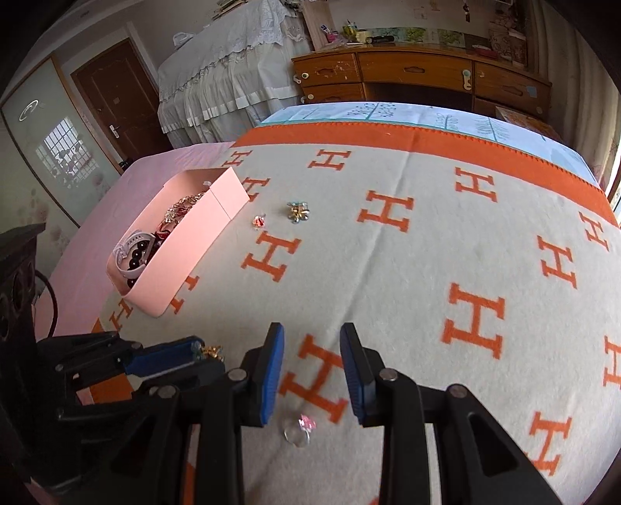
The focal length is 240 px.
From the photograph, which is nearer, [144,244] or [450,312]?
[450,312]

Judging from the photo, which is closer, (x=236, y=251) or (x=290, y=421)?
(x=290, y=421)

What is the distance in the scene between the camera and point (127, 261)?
0.834 ft

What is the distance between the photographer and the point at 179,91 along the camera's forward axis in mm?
1256

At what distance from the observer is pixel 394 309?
0.150m

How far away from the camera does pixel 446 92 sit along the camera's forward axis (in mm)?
657

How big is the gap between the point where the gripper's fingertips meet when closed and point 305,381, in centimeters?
3.7

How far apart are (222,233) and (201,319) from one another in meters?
0.100

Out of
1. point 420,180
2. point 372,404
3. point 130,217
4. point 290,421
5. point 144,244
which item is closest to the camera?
point 372,404

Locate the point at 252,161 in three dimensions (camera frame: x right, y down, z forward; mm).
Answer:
(-89, -160, 325)

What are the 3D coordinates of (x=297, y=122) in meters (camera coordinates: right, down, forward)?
(-0.027, -0.268, 0.381)

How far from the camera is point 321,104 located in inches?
16.41

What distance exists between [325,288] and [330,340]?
0.130ft

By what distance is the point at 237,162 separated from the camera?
34.1 cm

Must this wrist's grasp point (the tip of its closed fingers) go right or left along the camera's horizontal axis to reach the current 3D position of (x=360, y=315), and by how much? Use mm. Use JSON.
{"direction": "right", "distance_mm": 32}

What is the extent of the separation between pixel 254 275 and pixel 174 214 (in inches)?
6.71

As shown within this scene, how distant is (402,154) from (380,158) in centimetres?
2.9

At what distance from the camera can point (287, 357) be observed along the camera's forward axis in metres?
0.151

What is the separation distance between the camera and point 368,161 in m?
0.248

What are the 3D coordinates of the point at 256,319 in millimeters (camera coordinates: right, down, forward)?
(-42, 39, 175)

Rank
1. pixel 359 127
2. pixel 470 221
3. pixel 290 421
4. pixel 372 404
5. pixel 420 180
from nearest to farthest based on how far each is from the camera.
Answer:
pixel 372 404 < pixel 290 421 < pixel 470 221 < pixel 420 180 < pixel 359 127

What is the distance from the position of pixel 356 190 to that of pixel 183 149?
42.70 inches

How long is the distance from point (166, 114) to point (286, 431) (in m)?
2.346

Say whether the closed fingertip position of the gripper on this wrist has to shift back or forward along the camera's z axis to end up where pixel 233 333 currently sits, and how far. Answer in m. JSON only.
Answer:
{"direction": "forward", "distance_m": 0.044}

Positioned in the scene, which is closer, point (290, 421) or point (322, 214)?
point (290, 421)

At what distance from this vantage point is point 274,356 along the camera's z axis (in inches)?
3.59

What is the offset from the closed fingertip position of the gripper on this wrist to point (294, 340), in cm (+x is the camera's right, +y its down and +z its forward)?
(-1.3, 1.3, 2.8)
